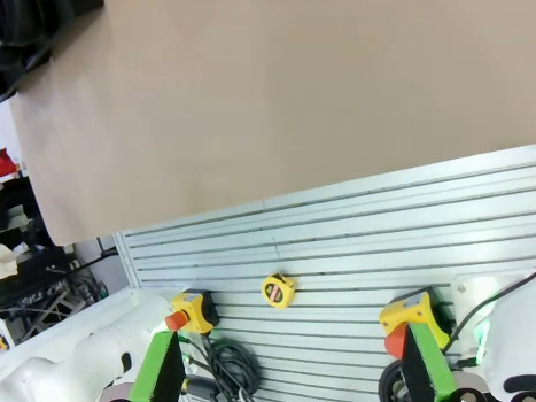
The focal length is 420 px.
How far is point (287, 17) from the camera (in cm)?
41.5
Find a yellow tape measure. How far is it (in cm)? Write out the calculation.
Pixel: (279, 288)
Edges: (262, 283), (292, 298)
Apparent span = sqrt((292 - 262)^2 + (298 - 283)^2) = 34 px
True span ≈ 6.0 cm
Distance from the camera = focal length * true span / apparent span = 420 * 6.0 / 34 = 74.1 cm
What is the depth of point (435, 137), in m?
0.37
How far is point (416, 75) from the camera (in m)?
0.36
